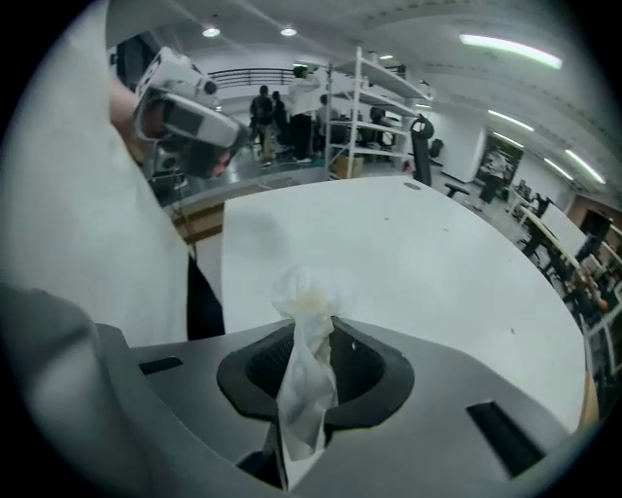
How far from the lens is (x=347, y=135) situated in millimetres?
2186

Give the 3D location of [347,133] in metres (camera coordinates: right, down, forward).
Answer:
(0.509, -2.014, 2.167)

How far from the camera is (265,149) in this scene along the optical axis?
2740 millimetres

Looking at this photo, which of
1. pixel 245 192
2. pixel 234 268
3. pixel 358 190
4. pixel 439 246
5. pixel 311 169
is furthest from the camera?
pixel 311 169

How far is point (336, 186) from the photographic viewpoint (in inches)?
13.57

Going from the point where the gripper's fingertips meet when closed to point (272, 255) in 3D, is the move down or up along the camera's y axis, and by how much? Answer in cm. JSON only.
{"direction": "up", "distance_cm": 4.5}

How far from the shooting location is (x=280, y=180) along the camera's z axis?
201.0 cm

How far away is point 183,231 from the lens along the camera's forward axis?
4.394 ft

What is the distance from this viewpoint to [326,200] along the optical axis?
11.21 inches

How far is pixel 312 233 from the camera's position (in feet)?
0.680

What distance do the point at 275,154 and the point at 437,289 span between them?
374.7cm

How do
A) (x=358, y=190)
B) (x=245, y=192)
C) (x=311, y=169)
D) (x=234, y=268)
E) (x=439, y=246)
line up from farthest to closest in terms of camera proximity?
1. (x=311, y=169)
2. (x=245, y=192)
3. (x=358, y=190)
4. (x=439, y=246)
5. (x=234, y=268)

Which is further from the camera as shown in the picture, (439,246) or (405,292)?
(439,246)

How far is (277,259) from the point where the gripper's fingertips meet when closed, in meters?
0.087

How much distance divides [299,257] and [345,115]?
235.3 centimetres

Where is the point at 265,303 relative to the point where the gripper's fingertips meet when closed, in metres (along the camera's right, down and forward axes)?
(-0.043, 0.000, 0.023)

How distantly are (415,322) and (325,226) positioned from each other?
170 mm

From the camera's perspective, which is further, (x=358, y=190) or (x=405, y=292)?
(x=358, y=190)

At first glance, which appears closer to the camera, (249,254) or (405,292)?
(405,292)

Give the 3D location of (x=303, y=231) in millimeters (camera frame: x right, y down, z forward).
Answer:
(-21, -26, 212)

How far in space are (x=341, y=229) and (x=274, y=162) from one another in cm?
301.9

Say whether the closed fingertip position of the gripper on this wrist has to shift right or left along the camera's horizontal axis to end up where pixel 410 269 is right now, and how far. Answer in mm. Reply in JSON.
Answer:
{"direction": "right", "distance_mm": 119}

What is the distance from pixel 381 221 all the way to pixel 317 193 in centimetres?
15.4

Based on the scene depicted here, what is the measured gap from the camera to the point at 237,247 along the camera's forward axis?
0.606 feet

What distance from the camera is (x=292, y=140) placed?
8.464 feet

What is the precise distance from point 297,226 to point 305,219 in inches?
0.86

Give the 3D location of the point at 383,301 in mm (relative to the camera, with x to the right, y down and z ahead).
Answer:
(64, 52, 133)
